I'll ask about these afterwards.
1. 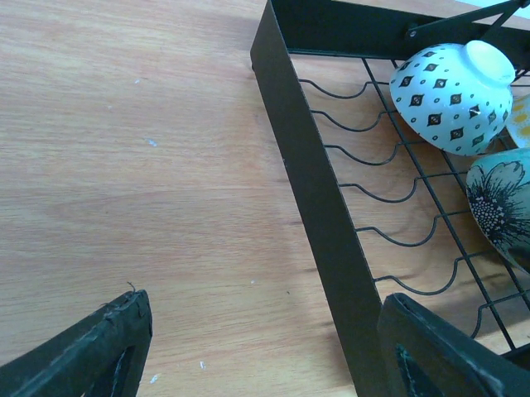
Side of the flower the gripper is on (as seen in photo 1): left
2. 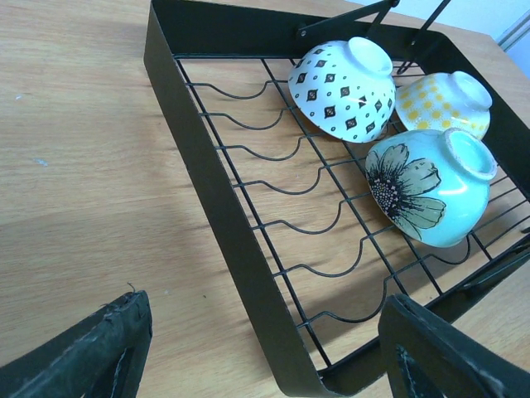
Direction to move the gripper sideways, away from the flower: left.
